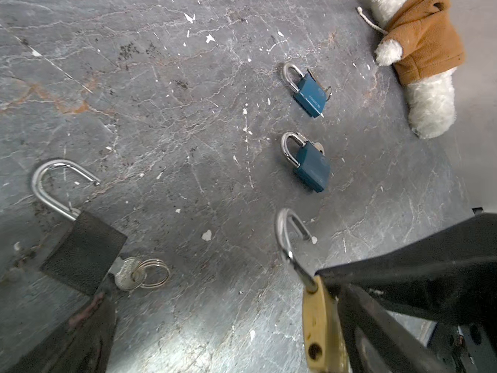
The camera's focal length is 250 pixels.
What distance lies between the black padlock at column 85, row 250 and the tips of the gripper? No need to be exact.
3 inches

Wrist camera view: which way, up or down, to aim the gripper at the brass padlock at column 324, row 331?
down

hand lined up w/ the ringed key at column 127, row 277 to within 1.3 inches?
no

Tell me the distance from the camera to the brass padlock at column 324, row 331. No need to be exact.
4 inches

Say whether the brass padlock at column 324, row 331 is left of the gripper.
no

Looking at this photo, what's the depth of the ringed key at column 127, row 277? No need to be exact.
6 inches

